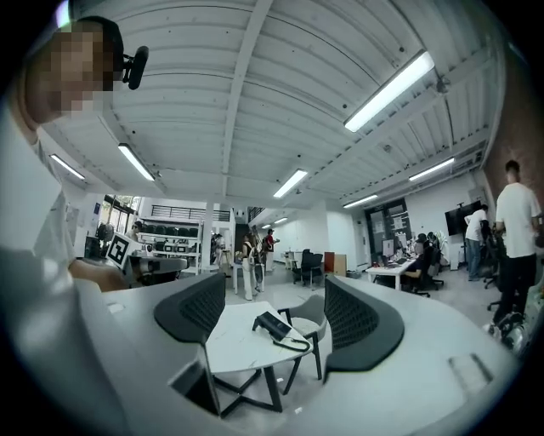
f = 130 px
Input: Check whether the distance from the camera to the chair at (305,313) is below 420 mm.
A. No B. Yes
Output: A
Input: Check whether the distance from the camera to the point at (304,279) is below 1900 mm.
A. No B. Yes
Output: A
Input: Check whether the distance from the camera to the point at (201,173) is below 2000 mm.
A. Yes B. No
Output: B
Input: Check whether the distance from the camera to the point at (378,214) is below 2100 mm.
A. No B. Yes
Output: A
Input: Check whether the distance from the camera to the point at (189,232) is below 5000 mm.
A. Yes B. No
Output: A
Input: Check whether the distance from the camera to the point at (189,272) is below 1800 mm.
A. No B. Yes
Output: A
